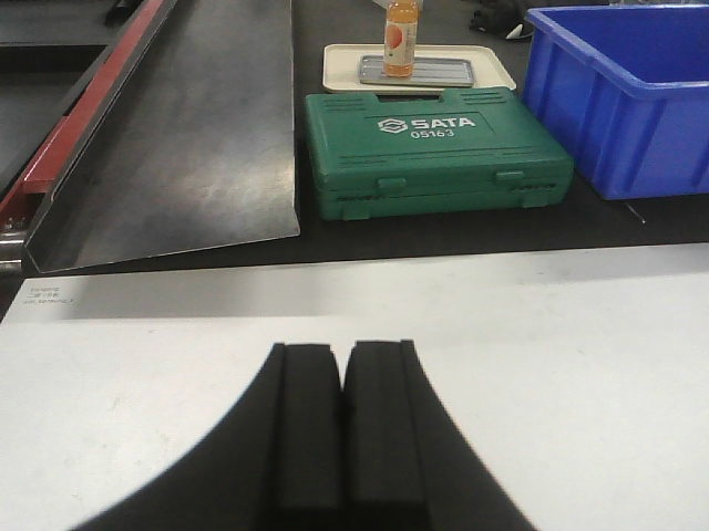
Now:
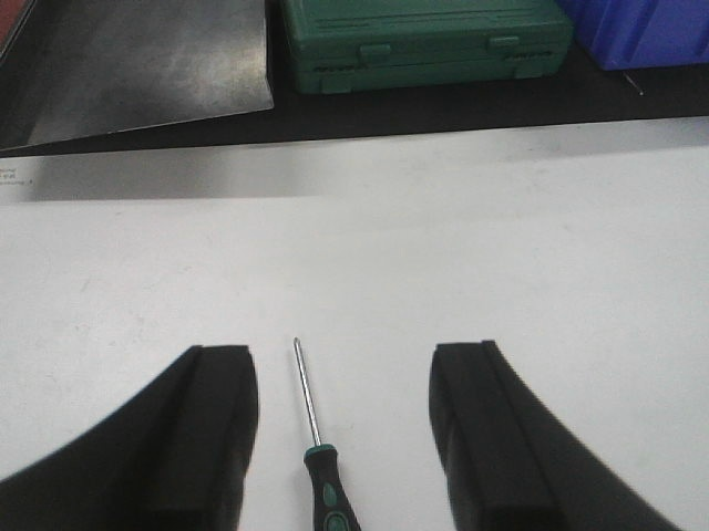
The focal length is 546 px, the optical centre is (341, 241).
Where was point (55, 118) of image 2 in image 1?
[101, 243]
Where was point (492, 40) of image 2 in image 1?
[499, 174]
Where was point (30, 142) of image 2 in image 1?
[77, 264]
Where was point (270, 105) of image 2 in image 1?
[296, 232]
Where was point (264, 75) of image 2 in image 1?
[291, 205]
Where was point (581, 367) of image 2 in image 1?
[601, 497]
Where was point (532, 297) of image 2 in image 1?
[549, 421]
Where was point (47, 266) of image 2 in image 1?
[81, 382]
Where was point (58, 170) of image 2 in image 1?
[98, 289]
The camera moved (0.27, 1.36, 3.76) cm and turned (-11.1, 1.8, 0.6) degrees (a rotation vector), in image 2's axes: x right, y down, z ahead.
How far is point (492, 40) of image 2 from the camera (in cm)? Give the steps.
In image 1: (499, 174)
Lens distortion: small
With the camera's turn undone = (499, 174) rotated by (11.1, -1.8, -0.6) degrees = (486, 62)
Parallax in y = 62 − 40 = 22 px
Pixels from centre = 62 − 241 = -179 px
Depth = (focal length × move down − pixels from centre × move ahead) / parallax = (546 × 1.36 − (-179) × 3.76) / 22 = (742.56 − (-673.04)) / 22 = 1415.6 / 22 = 64.3 cm
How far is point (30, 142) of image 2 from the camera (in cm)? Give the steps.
In image 1: (77, 264)
Lens distortion: small
With the camera's turn undone = (77, 264) rotated by (11.1, -1.8, -0.6) degrees = (52, 160)
Parallax in x = 52 − 30 = 22 px
Pixels from centre = 52 − 341 = -289 px
Depth = (focal length × move right − pixels from centre × move ahead) / parallax = (546 × 0.27 − (-289) × 3.76) / 22 = (147.42 − (-1086.64)) / 22 = 1234.06 / 22 = 56.1 cm
